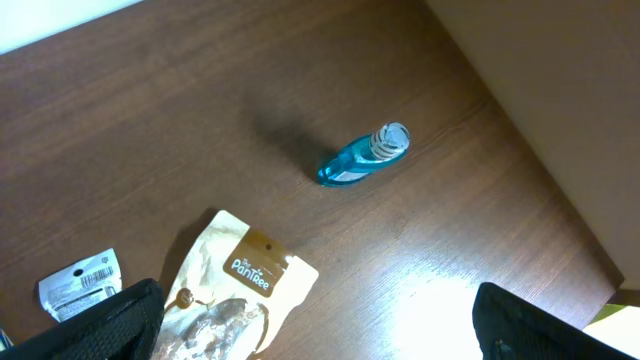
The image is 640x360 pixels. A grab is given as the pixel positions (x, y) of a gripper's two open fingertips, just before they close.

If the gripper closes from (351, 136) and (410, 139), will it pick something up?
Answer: Yes

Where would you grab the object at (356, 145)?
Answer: [[373, 112], [378, 182]]

